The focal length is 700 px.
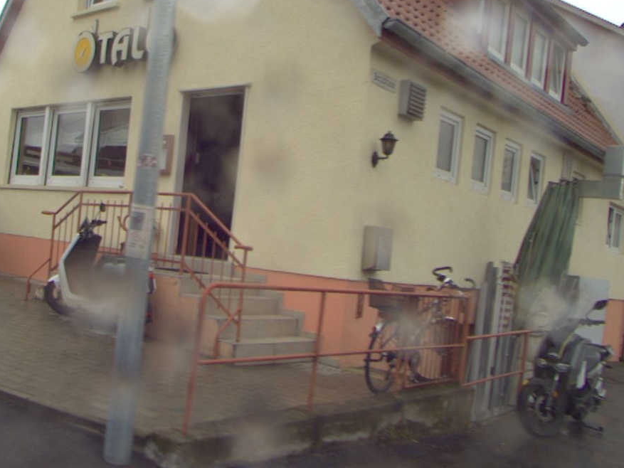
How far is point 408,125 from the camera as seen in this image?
842 centimetres

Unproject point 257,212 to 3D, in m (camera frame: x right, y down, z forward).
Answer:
(-0.66, -0.25, 8.41)

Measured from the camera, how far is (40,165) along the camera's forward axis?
13.2m

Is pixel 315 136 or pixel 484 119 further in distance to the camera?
pixel 484 119

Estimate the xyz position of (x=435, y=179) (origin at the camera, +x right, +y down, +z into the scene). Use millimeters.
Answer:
(1495, -650, 9021)

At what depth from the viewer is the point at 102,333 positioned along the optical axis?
23.7ft

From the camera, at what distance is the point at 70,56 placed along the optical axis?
11.0 meters

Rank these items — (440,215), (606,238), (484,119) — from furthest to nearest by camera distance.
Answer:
1. (606,238)
2. (484,119)
3. (440,215)

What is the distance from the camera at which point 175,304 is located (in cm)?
725

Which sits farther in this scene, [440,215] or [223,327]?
[440,215]

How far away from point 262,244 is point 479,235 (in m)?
3.47

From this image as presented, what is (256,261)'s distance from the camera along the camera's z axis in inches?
328

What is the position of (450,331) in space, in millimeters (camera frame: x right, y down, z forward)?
(1284, 885, 6899)

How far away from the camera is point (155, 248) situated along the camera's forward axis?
399cm

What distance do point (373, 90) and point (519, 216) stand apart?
4554 millimetres

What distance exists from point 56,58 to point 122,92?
197 cm

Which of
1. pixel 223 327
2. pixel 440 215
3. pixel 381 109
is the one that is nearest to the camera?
pixel 223 327

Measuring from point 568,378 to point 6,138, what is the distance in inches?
379

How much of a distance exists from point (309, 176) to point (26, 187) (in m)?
5.78

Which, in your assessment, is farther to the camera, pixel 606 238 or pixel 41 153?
pixel 606 238

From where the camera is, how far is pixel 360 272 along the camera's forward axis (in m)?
7.74

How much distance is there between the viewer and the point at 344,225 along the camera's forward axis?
7.73 metres

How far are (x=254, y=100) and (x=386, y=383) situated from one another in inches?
146
